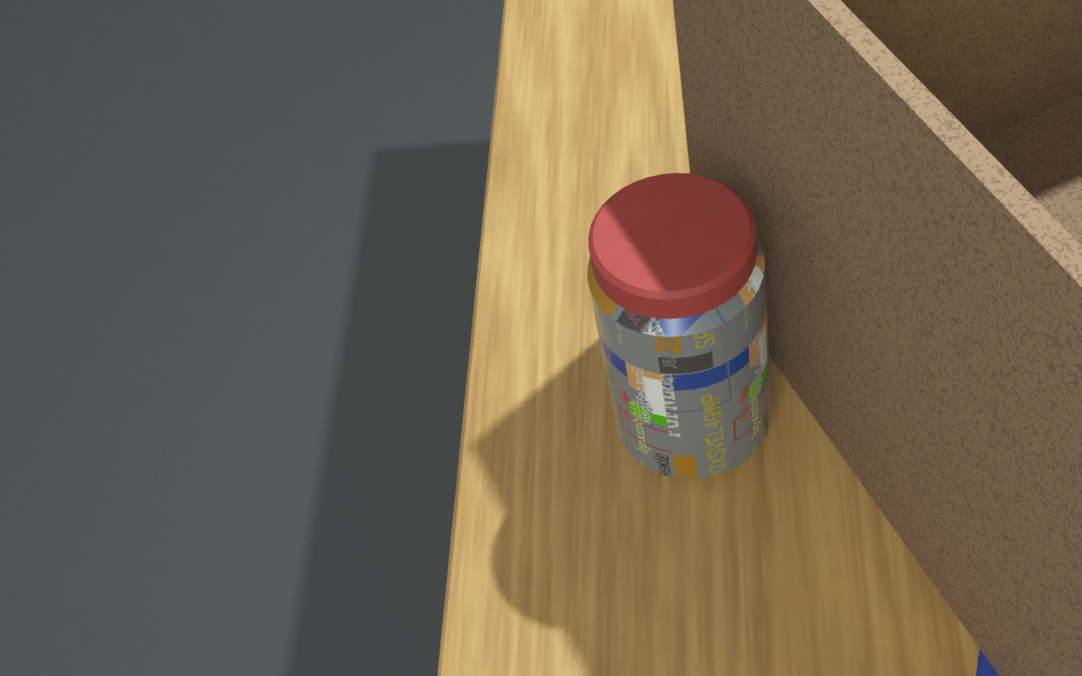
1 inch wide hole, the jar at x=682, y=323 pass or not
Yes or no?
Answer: No.
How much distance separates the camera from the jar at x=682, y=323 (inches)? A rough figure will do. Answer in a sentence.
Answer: Relative to the camera, the jar at x=682, y=323 sits at a depth of 20 inches.
